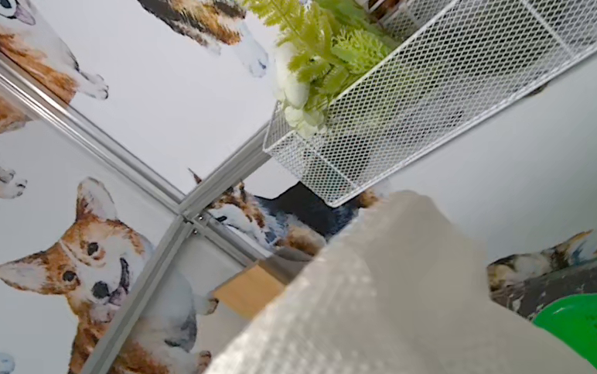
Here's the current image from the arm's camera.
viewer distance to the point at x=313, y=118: 50 centimetres
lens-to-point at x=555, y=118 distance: 59 centimetres
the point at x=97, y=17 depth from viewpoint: 74 centimetres
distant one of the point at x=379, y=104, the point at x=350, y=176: the point at x=350, y=176
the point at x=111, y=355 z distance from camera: 82 centimetres
